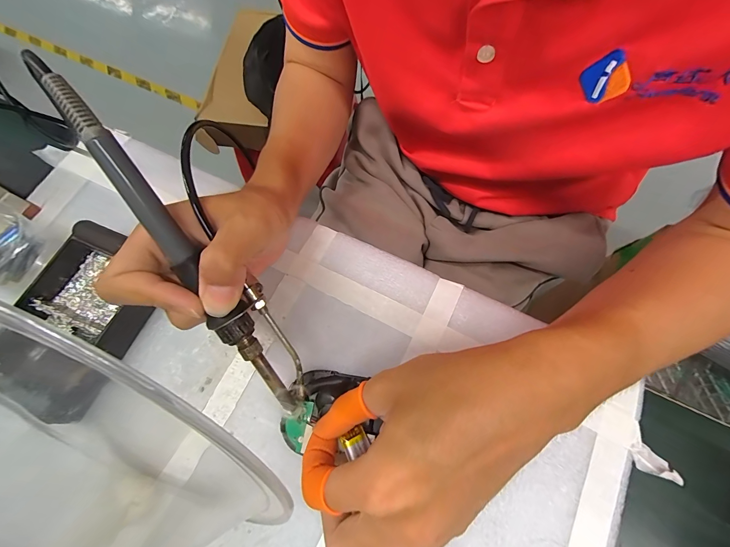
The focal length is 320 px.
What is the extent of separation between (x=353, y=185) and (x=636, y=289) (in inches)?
12.58

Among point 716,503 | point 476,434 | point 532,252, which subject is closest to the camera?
point 476,434

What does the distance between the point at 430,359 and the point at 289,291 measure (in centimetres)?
13.2

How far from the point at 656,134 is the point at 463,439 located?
0.228 meters

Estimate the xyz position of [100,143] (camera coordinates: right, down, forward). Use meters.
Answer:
(-0.122, -0.060, 0.148)

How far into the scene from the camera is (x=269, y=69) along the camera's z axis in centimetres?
61.2

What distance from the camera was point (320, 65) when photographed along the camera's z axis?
346 millimetres

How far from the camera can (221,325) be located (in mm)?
173

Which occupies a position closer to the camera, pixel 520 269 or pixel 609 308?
pixel 609 308

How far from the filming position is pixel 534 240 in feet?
1.233

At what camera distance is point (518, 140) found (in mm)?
273

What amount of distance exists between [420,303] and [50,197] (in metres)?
0.346

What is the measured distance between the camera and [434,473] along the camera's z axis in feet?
0.441

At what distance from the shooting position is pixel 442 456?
0.135 meters

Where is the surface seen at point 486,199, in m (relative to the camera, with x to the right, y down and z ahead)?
(0.142, -0.087, 0.375)

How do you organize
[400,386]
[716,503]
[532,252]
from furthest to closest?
[532,252], [716,503], [400,386]

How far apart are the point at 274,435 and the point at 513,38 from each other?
0.301 metres

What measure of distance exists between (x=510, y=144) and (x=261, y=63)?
0.552m

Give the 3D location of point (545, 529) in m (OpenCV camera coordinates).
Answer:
(0.110, 0.156, 0.194)

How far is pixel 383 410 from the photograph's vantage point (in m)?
0.162

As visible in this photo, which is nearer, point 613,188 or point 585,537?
point 585,537

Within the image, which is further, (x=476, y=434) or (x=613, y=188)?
(x=613, y=188)

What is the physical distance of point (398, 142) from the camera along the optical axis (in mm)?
395
